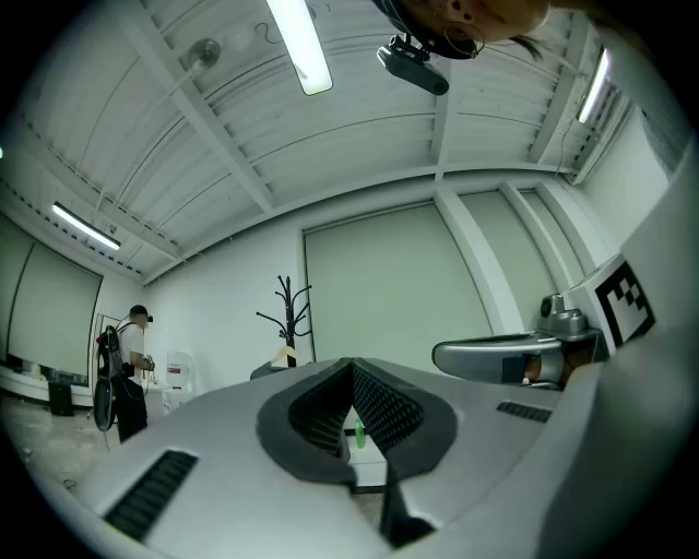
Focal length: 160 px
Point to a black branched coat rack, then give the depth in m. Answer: (287, 310), 1.0 m
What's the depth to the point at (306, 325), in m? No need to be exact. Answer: Estimated at 1.5 m.
